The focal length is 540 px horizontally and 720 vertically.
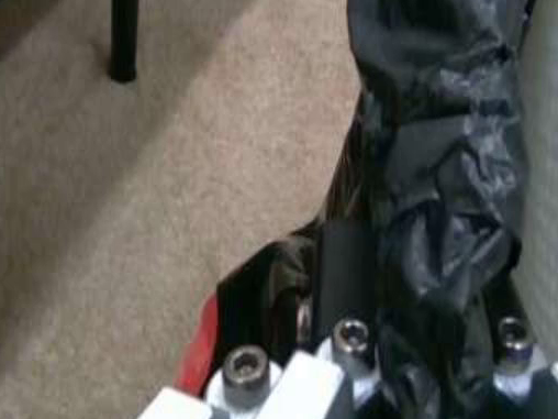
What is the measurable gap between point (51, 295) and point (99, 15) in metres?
0.254

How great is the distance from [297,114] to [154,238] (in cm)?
20.0

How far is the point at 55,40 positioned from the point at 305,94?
10.23 inches

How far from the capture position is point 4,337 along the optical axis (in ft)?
1.366

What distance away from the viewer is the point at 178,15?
62.5 centimetres

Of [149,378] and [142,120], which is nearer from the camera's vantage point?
[149,378]

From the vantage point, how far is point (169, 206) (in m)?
0.506

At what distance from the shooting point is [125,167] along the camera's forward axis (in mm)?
512

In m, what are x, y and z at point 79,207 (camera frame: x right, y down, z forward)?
(-0.167, -0.002, 0.481)

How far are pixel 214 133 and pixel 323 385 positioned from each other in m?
0.485

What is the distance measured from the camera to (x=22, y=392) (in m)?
0.401

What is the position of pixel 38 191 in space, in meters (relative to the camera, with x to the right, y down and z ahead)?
(-0.199, -0.011, 0.478)

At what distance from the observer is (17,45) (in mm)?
543

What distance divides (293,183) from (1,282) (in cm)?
26.3

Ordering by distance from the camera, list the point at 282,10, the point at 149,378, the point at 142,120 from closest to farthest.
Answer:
the point at 149,378 → the point at 142,120 → the point at 282,10

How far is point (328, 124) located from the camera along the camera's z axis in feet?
1.998

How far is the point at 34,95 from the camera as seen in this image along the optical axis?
52.2 cm

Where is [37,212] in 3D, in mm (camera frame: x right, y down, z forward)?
(-196, 2, 469)

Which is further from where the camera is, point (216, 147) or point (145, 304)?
point (216, 147)

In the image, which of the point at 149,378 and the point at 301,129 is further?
the point at 301,129

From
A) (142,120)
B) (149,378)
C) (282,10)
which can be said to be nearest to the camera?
(149,378)

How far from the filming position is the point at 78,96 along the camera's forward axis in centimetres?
53.5

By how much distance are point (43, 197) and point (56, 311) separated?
0.083 meters
